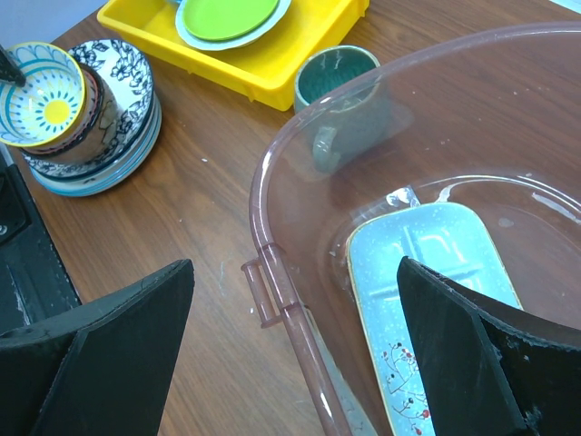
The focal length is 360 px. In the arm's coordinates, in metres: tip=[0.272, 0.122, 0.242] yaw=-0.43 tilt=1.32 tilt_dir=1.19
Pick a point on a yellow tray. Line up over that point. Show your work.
Yellow tray: at (241, 74)
Where the gripper would land: (343, 337)
Error right in the picture ≈ -0.103 m
Error up in the picture ≈ 0.301 m
Picture right, in the arm's axes = (cos(yaw), sin(yaw)) = (cos(-0.43), sin(-0.43)) = (0.909, -0.417)
Picture up, in the arm's axes = (-sin(yaw), cos(yaw)) = (0.417, 0.909)
Move = error right · picture right + error up · picture up = -0.103 · (0.909, -0.417) + 0.301 · (0.417, 0.909) = (0.032, 0.317) m
Goal = tip + move = (0.272, 0.122) + (0.032, 0.317) = (0.304, 0.439) m
Length of the move = √(0.032² + 0.317²) = 0.319 m
Already lined up (within 0.02 m)? 0.319 ≥ 0.02, so no
